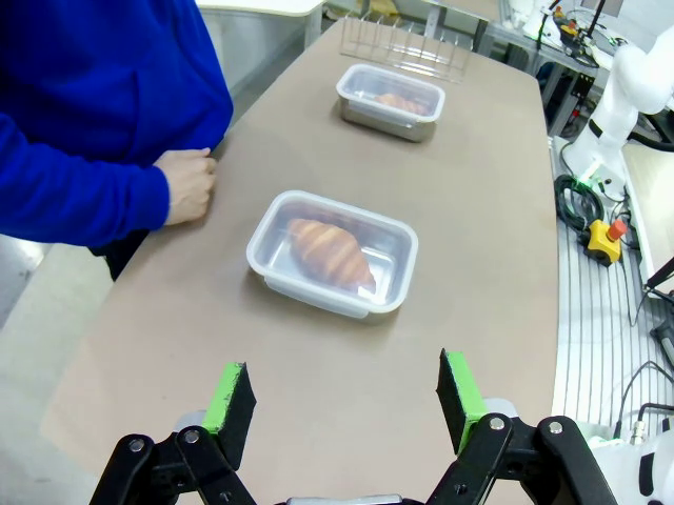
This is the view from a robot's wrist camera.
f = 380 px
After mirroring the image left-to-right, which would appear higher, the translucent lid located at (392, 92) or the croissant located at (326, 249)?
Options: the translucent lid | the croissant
the translucent lid
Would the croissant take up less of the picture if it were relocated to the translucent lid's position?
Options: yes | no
yes
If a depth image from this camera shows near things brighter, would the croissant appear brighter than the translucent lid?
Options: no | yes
yes
